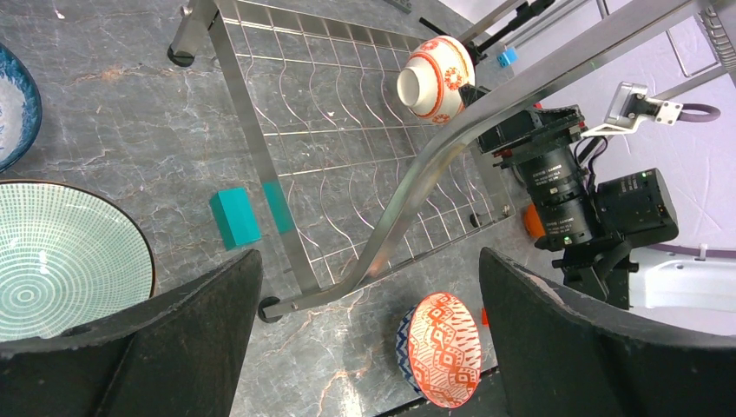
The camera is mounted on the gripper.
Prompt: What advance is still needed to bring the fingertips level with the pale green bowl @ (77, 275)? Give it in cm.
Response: That'd be 4 centimetres.

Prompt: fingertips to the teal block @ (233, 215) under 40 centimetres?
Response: Yes.

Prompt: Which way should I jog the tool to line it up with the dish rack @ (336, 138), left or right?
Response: Left, no doubt.

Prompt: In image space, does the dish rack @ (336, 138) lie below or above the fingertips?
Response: In the frame, the dish rack @ (336, 138) is above the fingertips.

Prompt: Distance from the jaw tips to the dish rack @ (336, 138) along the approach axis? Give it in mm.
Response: 285 millimetres forward.

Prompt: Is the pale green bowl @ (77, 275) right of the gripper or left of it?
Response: Left, as far as I can tell.

